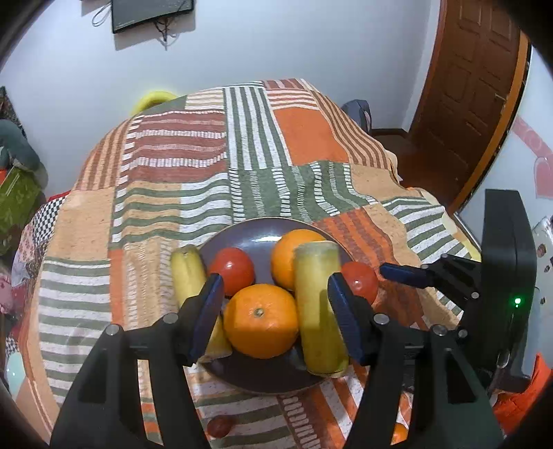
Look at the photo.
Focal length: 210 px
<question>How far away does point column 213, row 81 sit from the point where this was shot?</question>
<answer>90.6 centimetres</answer>
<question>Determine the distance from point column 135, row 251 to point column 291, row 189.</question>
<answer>22.8 centimetres</answer>
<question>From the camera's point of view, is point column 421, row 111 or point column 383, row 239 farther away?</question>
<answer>point column 421, row 111</answer>
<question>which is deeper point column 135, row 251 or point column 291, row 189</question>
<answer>point column 291, row 189</answer>
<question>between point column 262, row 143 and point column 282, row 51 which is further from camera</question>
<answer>point column 282, row 51</answer>
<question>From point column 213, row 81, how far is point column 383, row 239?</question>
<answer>112.0 centimetres</answer>
